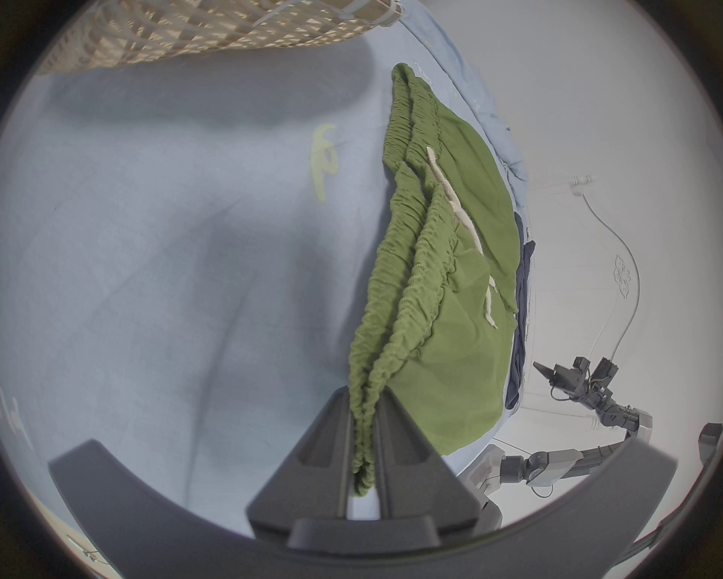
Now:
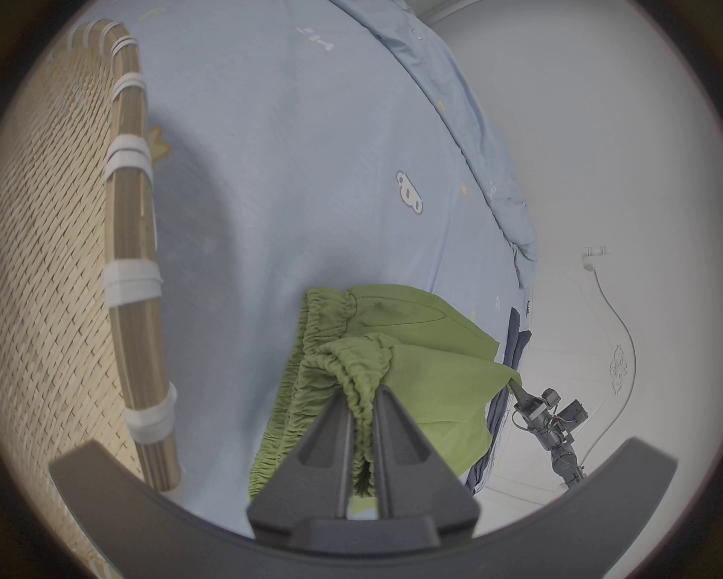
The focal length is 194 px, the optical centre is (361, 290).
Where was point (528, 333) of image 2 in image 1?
[532, 243]
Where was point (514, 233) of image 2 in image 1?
[502, 148]
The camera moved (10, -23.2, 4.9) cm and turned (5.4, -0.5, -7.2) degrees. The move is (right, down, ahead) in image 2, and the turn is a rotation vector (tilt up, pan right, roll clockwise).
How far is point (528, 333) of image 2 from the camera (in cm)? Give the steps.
In image 1: (532, 243)
Lens distortion: too large to triangulate
Estimated depth ≈ 64.8 cm
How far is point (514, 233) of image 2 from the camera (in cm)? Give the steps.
In image 1: (502, 148)
Lens distortion: too large to triangulate
Estimated depth ≈ 53.8 cm
